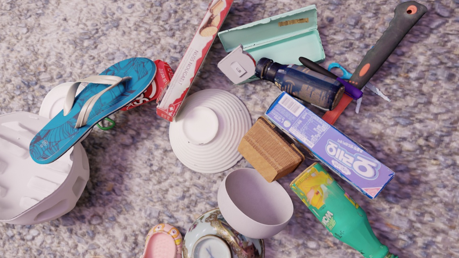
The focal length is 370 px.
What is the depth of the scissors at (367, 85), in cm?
68.5
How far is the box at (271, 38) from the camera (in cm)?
71.1
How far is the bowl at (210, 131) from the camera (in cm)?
73.0
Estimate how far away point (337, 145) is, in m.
0.606
